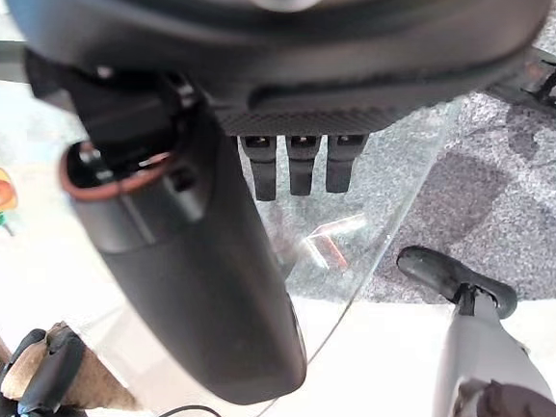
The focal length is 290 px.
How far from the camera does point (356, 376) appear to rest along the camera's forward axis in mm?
751

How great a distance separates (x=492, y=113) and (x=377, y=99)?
545 mm

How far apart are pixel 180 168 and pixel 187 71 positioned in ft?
0.060

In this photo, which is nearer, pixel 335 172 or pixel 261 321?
pixel 261 321

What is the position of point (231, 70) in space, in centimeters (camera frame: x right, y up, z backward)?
(-0.9, 2.6, -5.5)

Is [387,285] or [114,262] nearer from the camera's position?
[114,262]

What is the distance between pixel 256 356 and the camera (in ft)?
0.302

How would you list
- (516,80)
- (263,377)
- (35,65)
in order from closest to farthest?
(35,65)
(263,377)
(516,80)

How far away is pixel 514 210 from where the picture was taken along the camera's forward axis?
0.500 metres

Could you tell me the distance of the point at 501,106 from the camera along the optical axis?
0.474 metres

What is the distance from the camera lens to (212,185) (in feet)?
0.222

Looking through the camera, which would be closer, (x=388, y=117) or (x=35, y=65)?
(x=35, y=65)

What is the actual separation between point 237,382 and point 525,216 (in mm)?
592

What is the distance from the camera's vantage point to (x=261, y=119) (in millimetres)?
78

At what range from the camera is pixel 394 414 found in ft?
2.393

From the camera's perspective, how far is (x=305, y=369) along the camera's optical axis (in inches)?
4.54

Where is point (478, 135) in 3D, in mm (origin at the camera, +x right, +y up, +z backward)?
(337, 123, -495)

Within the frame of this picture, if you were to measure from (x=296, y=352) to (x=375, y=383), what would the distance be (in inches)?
30.49

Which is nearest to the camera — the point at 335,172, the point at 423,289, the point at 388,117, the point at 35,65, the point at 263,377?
the point at 35,65

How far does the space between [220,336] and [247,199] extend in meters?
0.041

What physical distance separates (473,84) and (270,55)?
42 millimetres

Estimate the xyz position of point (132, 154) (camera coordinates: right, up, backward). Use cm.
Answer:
(-3.0, 1.1, -6.0)

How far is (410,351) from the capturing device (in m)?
0.657
